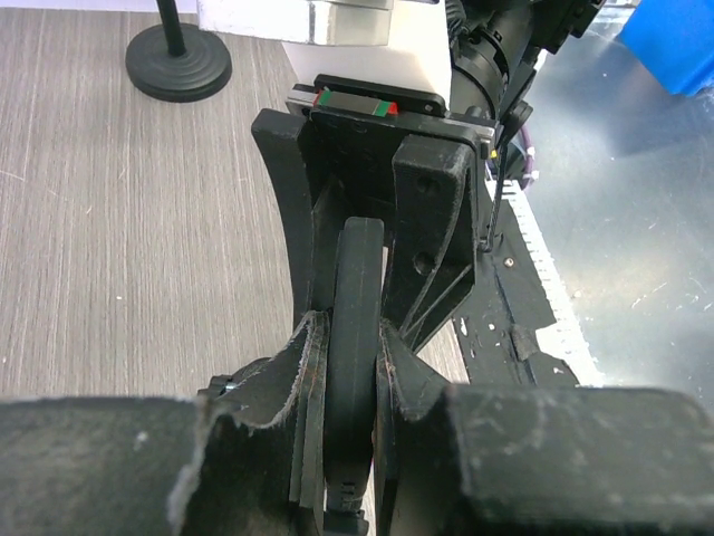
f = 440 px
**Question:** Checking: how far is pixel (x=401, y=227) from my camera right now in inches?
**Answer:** About 6.1 inches

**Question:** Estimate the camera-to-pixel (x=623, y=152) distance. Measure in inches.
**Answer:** About 21.8 inches

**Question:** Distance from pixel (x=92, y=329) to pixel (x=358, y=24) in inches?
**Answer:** About 13.7 inches

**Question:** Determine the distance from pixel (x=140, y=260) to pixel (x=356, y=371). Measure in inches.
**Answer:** About 13.7 inches

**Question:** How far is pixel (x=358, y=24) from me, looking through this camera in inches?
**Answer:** About 4.3 inches

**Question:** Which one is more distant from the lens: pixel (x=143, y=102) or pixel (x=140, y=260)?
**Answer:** Pixel (x=143, y=102)

